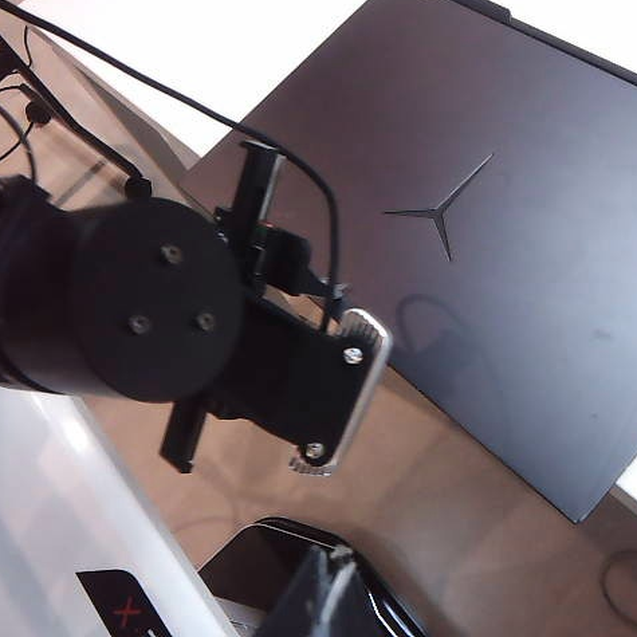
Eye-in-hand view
the small angular Y-shaped emblem at (x=440, y=212) distance along gripper axis: 31 centimeters
the lid at (x=577, y=248) from gripper fingertips: 30 centimeters
the small angular Y-shaped emblem at (x=440, y=212) horizontal side vs hand: right
